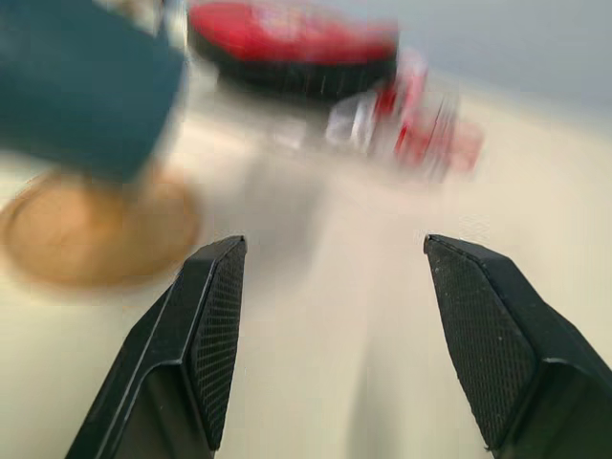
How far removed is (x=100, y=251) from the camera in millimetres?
236

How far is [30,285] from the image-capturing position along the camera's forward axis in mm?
222

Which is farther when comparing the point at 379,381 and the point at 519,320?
the point at 379,381

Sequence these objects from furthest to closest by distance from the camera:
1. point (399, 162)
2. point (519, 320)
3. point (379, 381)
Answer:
point (399, 162)
point (379, 381)
point (519, 320)

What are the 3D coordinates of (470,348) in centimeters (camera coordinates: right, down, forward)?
(3.4, 2.4, 7.5)

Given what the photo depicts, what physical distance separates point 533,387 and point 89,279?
23.3 centimetres

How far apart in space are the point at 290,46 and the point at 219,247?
0.318 meters

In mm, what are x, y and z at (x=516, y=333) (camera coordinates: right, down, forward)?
(35, 17, 61)

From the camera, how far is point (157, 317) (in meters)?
0.064

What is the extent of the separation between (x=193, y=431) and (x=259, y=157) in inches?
12.46

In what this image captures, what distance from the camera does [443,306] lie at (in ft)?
0.301

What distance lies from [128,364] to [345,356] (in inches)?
6.28

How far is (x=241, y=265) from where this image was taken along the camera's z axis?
0.093 m

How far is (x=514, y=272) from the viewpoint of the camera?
7.3 centimetres

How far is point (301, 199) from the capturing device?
31.7cm

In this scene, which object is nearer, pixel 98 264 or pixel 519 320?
pixel 519 320

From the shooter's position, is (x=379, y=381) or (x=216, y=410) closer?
(x=216, y=410)

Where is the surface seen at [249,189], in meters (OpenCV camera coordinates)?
(-0.044, -0.033, 0.319)

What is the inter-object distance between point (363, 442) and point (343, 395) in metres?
0.023

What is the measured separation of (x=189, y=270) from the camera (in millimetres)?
74

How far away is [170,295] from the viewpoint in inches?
2.69

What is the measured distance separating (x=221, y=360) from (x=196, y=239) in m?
0.191

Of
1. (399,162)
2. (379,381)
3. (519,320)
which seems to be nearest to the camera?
(519,320)
